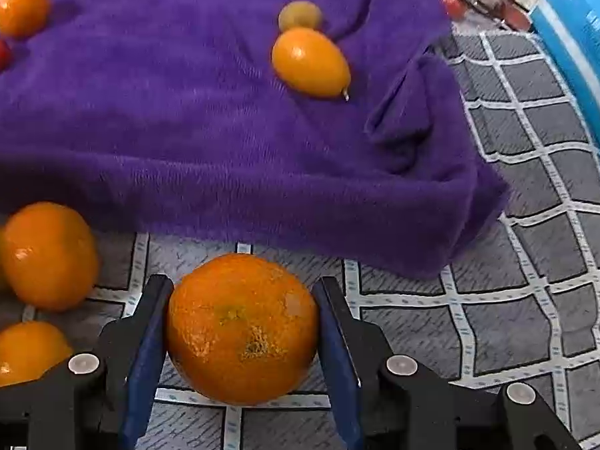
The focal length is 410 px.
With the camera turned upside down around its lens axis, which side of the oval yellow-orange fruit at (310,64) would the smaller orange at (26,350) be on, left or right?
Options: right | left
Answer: right
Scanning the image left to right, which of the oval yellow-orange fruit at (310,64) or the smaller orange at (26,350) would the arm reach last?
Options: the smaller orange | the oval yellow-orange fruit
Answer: the oval yellow-orange fruit
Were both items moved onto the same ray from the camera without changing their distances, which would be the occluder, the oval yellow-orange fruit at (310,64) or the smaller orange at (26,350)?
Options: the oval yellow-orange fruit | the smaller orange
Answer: the smaller orange
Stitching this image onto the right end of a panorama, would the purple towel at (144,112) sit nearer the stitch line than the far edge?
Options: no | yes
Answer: yes
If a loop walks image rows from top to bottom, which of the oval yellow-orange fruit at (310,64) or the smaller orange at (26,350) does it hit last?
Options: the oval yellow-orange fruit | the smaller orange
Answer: the smaller orange
